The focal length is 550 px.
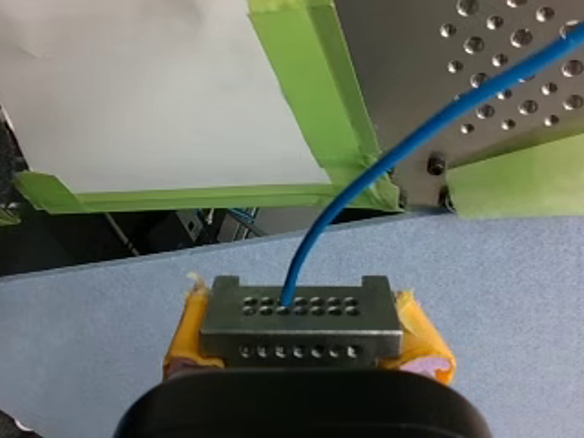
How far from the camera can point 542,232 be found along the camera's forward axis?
352 millimetres

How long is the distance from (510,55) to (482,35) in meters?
0.017

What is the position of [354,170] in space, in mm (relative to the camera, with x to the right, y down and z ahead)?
(40, -30, 346)

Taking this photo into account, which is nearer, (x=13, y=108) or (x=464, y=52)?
(x=464, y=52)

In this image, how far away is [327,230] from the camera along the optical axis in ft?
1.251

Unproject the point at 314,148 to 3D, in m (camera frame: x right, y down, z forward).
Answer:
(0.014, -0.043, 0.339)

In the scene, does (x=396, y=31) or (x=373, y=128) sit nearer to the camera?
(x=396, y=31)

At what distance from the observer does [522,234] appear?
0.355 meters

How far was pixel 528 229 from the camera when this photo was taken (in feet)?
1.153

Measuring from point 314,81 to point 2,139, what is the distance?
27.8 cm

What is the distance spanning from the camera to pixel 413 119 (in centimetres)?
30.0

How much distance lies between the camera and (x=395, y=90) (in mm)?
288

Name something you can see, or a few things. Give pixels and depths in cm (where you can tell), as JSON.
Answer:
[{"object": "blue cable", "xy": [411, 145]}, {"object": "blue-grey board", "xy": [493, 292], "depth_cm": 39.7}]

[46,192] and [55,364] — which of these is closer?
[46,192]

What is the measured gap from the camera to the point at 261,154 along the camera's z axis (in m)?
0.359

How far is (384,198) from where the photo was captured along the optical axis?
0.358 meters

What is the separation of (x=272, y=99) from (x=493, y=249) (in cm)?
17.8

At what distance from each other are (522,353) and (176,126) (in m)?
0.319
